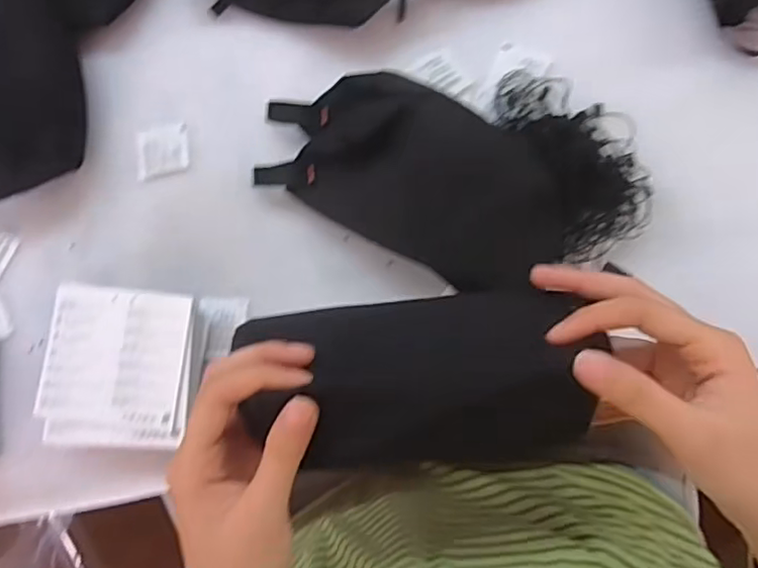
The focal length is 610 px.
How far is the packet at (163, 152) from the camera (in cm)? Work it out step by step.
Edge pixels: (163, 125), (163, 178)
True span ≈ 4.1 cm
Span in pixels = 178 - 125 = 53 px
Depth = focal length * true span / span in pixels = 610 * 4.1 / 53 = 47.2 cm
